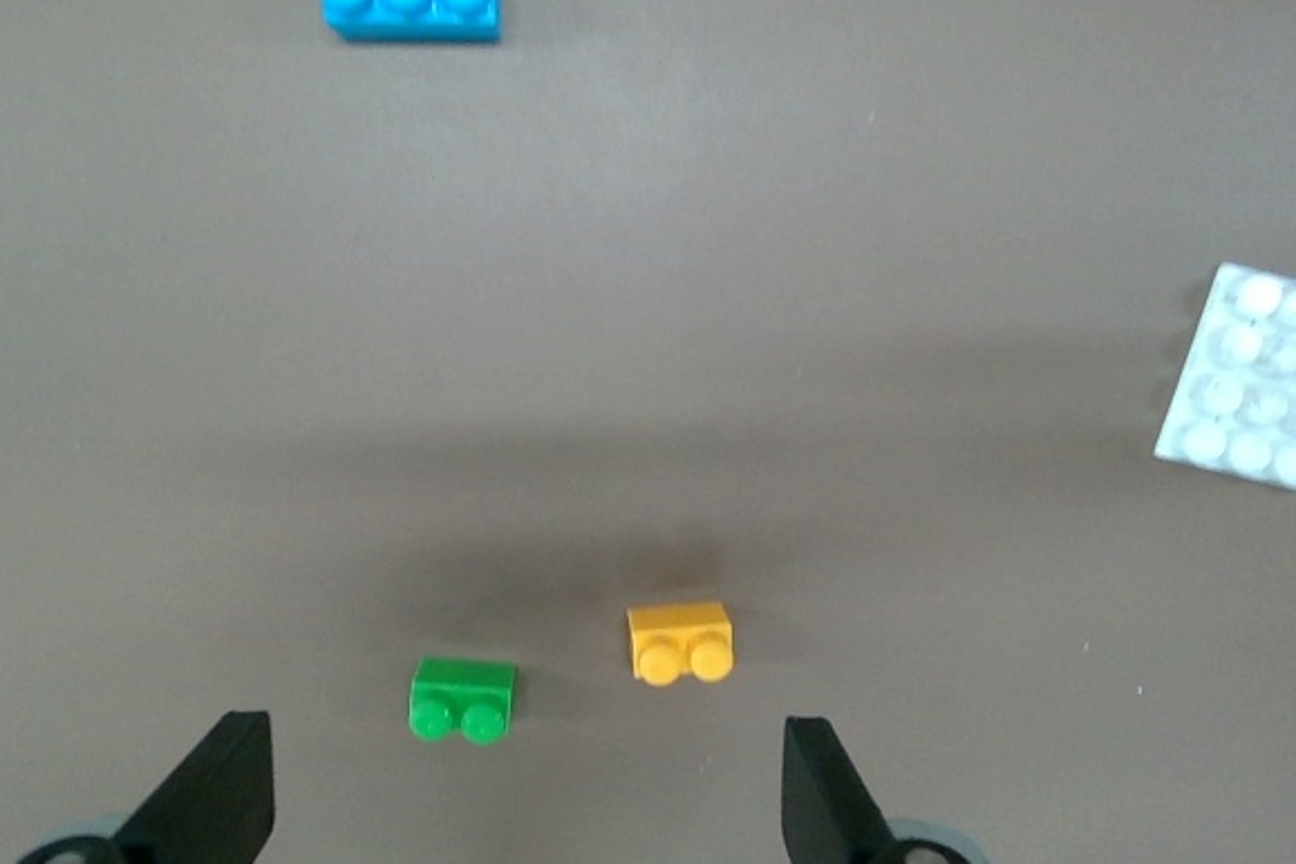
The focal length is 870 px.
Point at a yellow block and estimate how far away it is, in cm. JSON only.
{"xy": [677, 639], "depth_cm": 53.8}
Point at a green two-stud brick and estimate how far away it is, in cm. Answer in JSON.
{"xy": [457, 695], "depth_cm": 53.8}
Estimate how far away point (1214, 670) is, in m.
0.593
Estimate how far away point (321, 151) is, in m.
0.516
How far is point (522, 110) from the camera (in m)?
0.515
